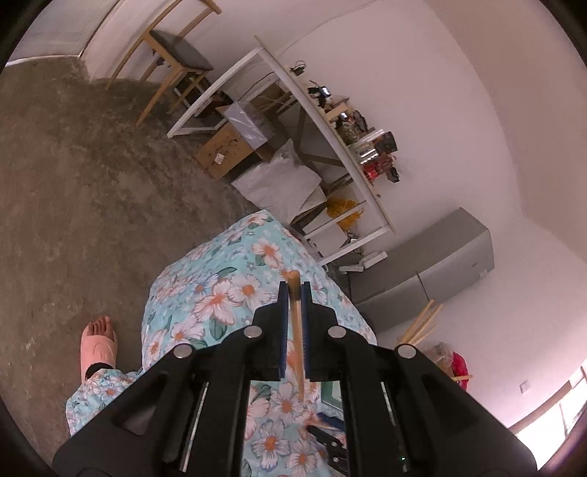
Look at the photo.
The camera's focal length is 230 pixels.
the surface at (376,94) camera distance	179.1 centimeters
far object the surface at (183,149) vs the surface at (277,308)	The surface at (183,149)
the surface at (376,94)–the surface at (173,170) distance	191.9 centimeters
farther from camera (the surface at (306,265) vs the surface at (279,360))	The surface at (306,265)
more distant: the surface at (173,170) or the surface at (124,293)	The surface at (173,170)
